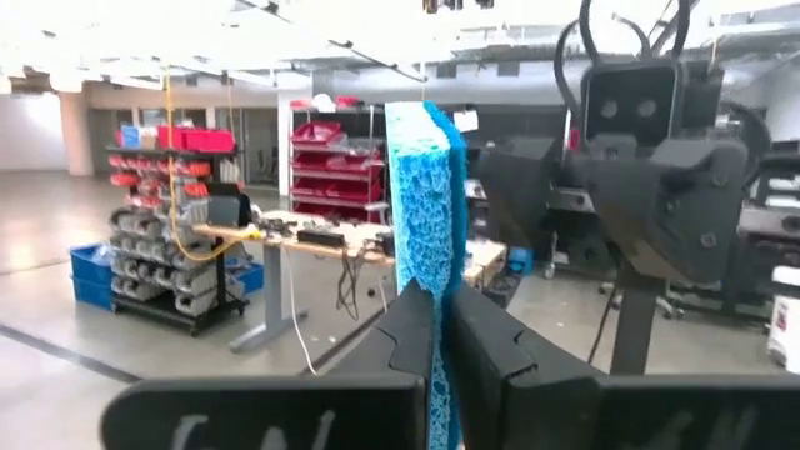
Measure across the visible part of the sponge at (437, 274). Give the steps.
Actual span: about 1.6 cm
Opposite edges: (398, 277), (462, 273)
Span in pixels = sqrt((462 - 398)^2 + (277 - 273)^2) = 64 px
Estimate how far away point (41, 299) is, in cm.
310.8
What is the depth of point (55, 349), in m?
2.446
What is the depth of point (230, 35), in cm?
478.4
